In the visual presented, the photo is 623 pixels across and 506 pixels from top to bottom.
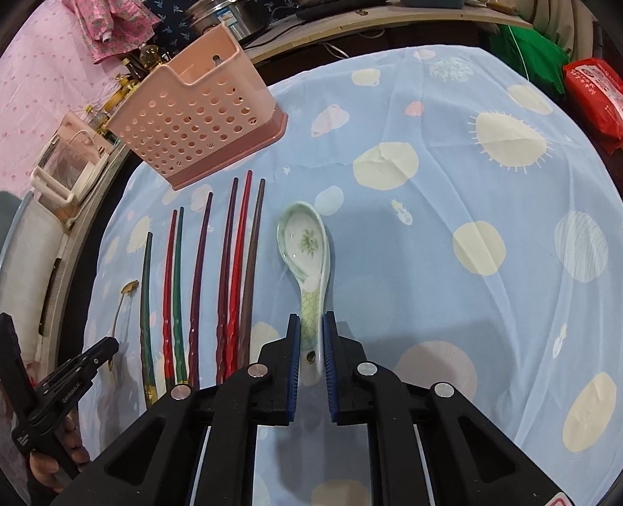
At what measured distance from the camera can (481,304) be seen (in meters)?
0.107

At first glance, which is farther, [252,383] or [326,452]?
[326,452]

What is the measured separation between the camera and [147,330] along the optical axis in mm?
207

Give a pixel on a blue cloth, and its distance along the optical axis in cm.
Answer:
(452, 171), 14.6 cm

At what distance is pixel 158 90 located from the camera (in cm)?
17.5

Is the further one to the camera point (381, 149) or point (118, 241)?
point (118, 241)

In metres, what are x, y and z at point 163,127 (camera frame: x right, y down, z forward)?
(-0.163, -0.140, 0.216)

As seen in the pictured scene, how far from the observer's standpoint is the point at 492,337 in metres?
0.097

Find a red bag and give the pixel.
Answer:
(597, 94)

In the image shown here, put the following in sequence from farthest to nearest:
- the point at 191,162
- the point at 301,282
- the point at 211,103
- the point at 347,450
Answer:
the point at 191,162 > the point at 211,103 > the point at 301,282 > the point at 347,450

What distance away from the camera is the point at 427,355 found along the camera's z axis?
0.110 m

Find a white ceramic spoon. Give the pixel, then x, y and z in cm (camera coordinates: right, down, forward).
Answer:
(308,256), at (-0.2, 0.2, 16.1)

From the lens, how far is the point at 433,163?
155 mm

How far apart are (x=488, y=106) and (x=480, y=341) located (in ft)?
0.635

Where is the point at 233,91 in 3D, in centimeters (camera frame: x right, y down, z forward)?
(-7.5, -15.6, 19.7)

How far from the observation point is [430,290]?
0.124m

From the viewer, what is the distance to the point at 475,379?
9.2 centimetres

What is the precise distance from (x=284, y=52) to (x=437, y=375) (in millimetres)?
641

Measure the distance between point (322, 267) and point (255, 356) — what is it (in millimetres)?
72

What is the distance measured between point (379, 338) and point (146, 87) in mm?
295
